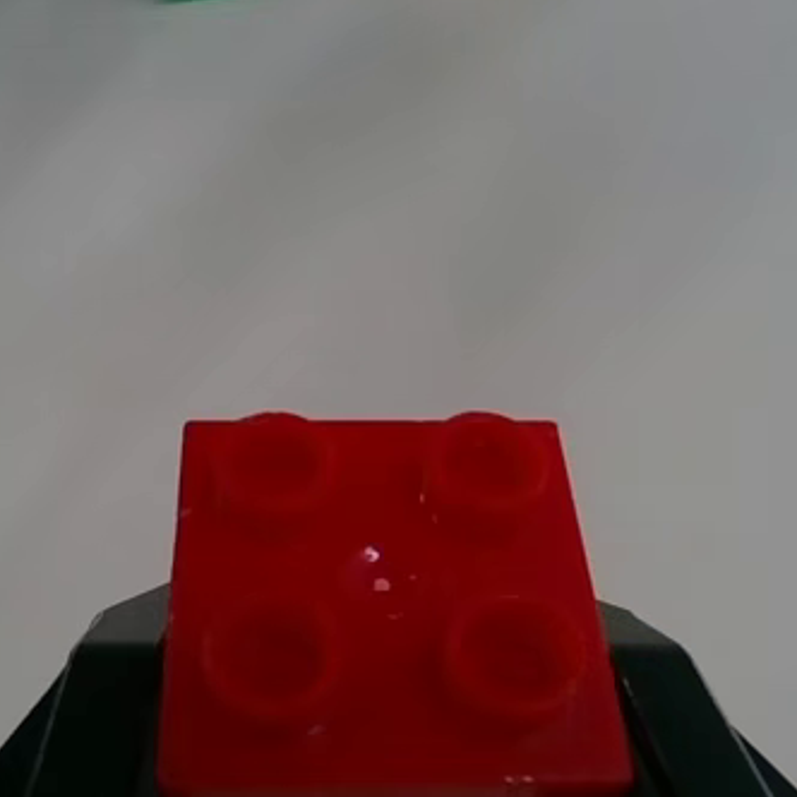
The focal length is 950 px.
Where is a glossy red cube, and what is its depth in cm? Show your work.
Position in the image: (394, 740)
Endpoints: (166, 664), (608, 664)
Apparent size = 608 - 166 = 442 px
Real size ~ 3.2 cm
Distance from the camera = focal length * real size / apparent size = 950 * 3.2 / 442 = 6.9 cm
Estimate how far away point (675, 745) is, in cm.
6.5
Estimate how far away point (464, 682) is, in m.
0.064
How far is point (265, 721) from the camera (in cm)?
6.3
